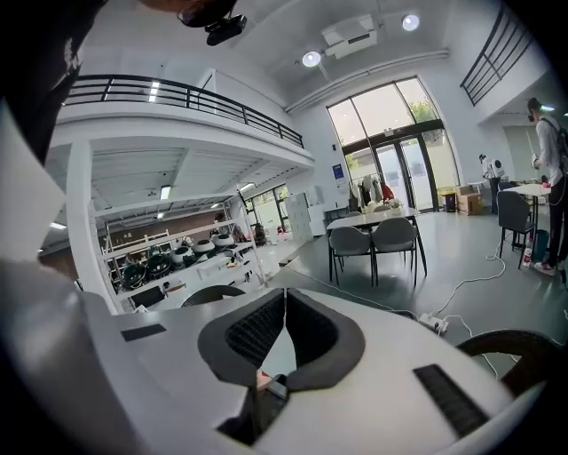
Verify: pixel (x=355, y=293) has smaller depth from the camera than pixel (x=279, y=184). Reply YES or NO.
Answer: YES
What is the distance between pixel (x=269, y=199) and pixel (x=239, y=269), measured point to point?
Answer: Somewhere around 4.55 m.
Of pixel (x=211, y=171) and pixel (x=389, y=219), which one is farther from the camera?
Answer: Pixel (x=211, y=171) is more distant.
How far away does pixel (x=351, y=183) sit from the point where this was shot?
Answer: It's roughly 4.09 m from the lens.
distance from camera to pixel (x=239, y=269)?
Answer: Around 2.09 m.
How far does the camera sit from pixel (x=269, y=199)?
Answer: It's about 6.22 m away.
